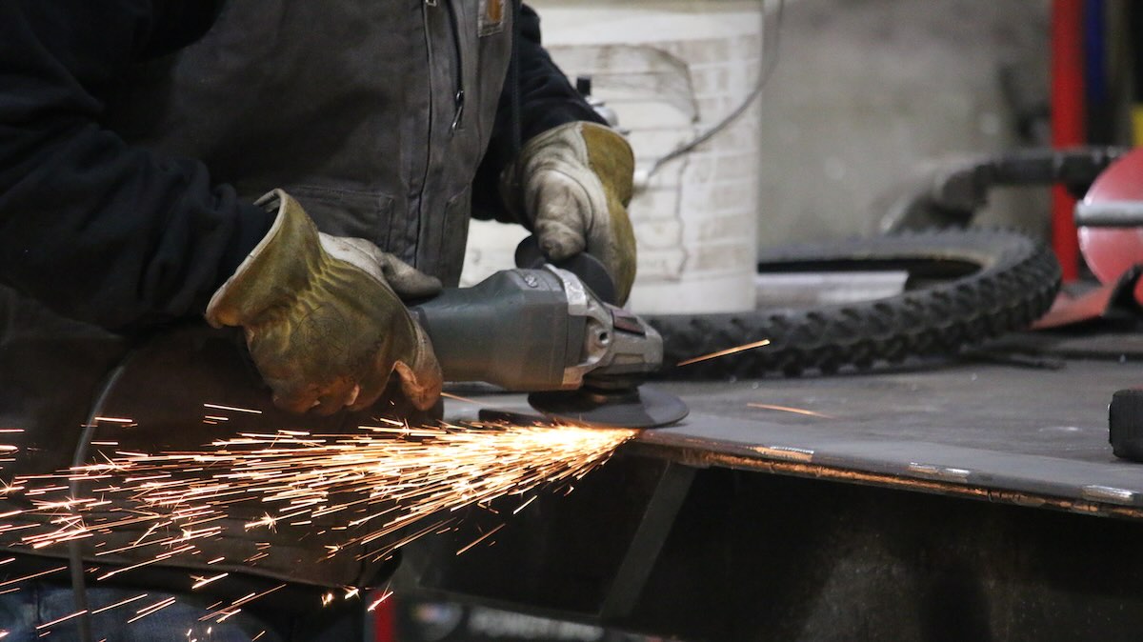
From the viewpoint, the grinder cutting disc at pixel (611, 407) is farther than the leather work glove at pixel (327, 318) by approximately 0.20 m.
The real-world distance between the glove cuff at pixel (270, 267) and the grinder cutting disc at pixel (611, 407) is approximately 0.34 m.
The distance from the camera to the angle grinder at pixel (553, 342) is 1.42 m.
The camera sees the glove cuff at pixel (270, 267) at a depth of 1.30 m.
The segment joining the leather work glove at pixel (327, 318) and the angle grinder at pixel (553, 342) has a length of 0.18 m.
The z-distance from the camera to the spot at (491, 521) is 1.63 m.
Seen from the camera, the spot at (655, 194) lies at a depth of 2.17 m.
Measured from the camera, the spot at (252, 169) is 1.40 m away.
